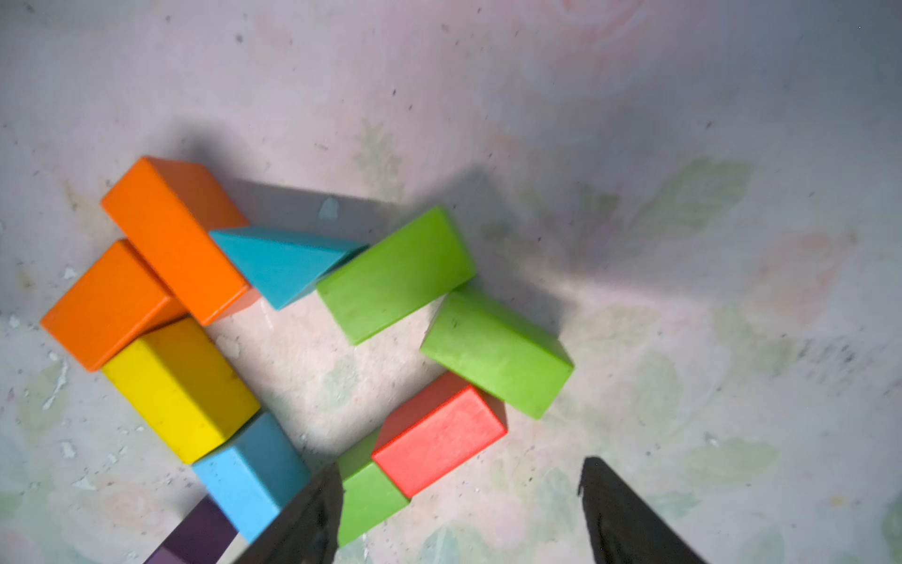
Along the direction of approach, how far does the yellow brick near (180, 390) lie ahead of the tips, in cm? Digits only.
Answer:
4.9
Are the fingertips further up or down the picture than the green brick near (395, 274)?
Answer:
down
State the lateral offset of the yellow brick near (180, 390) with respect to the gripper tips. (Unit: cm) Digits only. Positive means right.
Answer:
-12.8
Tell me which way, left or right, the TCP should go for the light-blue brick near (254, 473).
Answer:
left
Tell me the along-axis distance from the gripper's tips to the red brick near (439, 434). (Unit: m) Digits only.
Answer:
0.040
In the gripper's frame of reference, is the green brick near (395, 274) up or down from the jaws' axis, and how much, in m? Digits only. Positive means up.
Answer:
0.036
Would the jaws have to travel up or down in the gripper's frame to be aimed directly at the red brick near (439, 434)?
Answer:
down
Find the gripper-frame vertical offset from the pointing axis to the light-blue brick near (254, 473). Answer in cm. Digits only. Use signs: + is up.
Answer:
-6.1
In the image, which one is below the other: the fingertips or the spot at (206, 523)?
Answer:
the spot at (206, 523)
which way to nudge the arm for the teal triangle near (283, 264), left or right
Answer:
left
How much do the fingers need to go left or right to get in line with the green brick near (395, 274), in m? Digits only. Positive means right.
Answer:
-0.024
